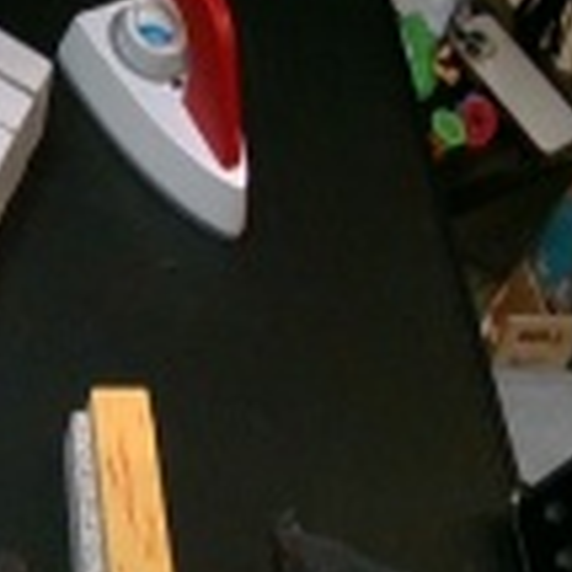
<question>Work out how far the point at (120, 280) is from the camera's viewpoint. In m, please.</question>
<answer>Roughly 0.407 metres from the viewpoint.</answer>
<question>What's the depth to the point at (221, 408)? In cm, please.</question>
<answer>Its depth is about 39.4 centimetres.</answer>
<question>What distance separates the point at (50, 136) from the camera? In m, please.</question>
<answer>Looks like 0.434 metres.</answer>
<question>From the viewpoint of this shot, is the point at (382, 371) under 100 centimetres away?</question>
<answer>yes</answer>
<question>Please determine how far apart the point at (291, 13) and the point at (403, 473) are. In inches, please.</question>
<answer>Close to 9.7 inches.</answer>
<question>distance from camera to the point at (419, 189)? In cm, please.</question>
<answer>The camera is 51.7 centimetres from the point at (419, 189).</answer>
